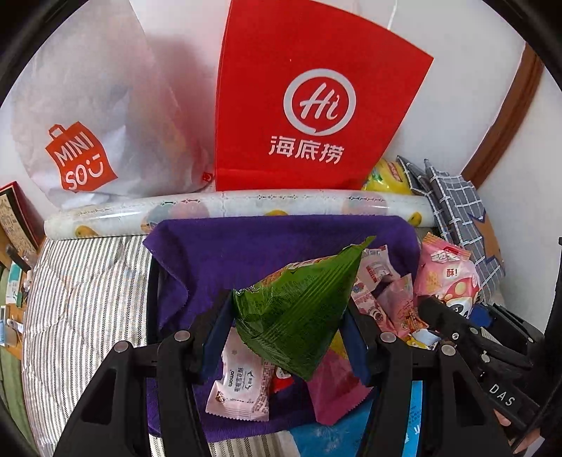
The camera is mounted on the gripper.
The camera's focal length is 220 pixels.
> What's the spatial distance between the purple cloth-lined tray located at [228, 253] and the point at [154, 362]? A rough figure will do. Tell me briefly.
Around 7 in.
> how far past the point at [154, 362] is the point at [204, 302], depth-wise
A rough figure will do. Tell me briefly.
Looks like 5 in.
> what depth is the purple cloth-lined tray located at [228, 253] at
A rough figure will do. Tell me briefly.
It's 9 in away.
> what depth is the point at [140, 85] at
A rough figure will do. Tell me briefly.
Its depth is about 5 in.
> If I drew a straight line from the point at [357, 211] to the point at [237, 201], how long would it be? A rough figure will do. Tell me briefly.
roughly 6 in
